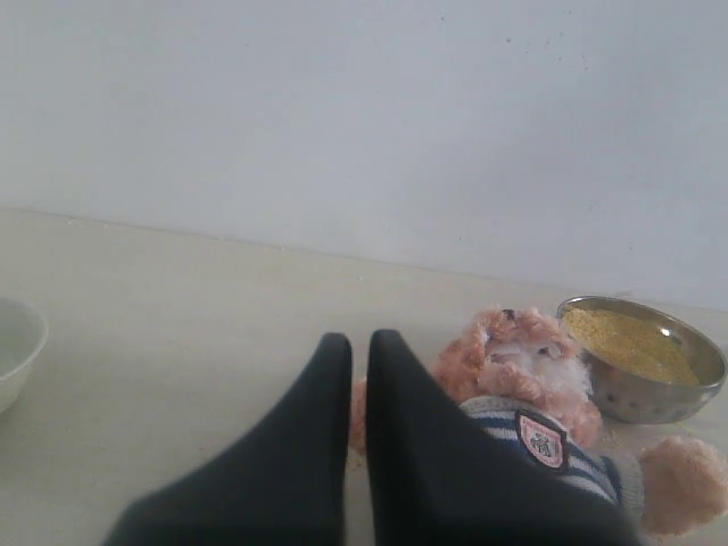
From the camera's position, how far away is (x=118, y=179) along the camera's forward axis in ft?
2.25

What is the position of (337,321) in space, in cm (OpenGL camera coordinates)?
(-2.5, -7.5, -57.0)

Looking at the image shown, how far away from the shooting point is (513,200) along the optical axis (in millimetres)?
679

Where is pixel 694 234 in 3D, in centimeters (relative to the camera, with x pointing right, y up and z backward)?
(40.7, 1.6, -69.2)

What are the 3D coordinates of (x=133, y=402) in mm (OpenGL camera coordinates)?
(-170, -115, -421)

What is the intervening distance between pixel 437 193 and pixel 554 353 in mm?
324

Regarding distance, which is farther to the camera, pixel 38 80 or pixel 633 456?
pixel 38 80

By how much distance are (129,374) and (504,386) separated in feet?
0.96

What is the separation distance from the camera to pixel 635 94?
0.62 m

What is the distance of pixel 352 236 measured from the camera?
707 millimetres

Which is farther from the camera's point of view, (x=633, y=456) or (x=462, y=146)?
(x=462, y=146)

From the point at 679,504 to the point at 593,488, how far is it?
53 millimetres

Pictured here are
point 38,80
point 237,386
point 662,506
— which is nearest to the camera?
point 662,506

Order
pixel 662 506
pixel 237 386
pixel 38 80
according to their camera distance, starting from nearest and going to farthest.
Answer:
1. pixel 662 506
2. pixel 237 386
3. pixel 38 80

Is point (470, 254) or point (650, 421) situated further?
point (470, 254)

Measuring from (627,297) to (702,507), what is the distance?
464 mm

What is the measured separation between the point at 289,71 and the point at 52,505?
1.516 ft

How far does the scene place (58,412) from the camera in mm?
400

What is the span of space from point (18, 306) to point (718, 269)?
2.496 ft

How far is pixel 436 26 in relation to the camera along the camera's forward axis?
1.951 feet

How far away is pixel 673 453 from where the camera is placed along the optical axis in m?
0.32

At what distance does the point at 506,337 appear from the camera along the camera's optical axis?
0.39 m

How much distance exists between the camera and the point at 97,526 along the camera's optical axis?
323mm
